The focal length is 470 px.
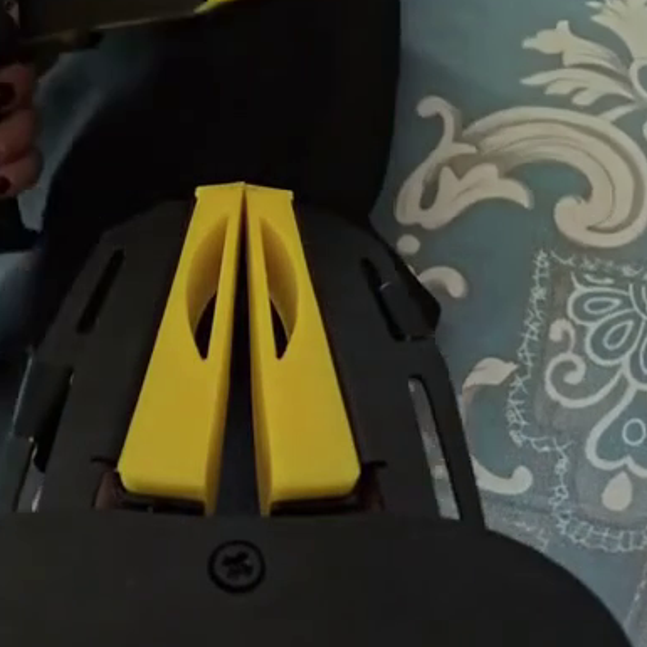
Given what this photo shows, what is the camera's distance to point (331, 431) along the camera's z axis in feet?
0.24

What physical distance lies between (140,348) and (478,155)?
21.5 cm

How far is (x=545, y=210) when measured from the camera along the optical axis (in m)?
0.22

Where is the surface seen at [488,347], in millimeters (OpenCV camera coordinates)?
(77, 13, 221)

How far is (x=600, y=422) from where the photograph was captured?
198 mm

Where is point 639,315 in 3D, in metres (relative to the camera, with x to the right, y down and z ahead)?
(0.148, 0.004, 0.199)

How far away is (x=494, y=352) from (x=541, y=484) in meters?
0.07

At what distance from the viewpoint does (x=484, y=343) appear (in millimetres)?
222

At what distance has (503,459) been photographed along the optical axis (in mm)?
209

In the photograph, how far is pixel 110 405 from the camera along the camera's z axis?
69mm

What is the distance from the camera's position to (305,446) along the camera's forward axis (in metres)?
0.07

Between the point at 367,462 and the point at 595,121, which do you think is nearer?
the point at 367,462

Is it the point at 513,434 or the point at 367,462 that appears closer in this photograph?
the point at 367,462

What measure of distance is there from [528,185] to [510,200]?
13mm

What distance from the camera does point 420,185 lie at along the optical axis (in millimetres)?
243

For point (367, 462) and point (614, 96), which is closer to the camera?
point (367, 462)

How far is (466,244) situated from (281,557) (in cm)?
20.4

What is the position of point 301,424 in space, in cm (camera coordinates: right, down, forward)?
(-0.3, 1.6, 7.3)

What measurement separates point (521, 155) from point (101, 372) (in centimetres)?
22.7

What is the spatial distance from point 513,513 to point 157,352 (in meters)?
0.19

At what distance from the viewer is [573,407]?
203 millimetres
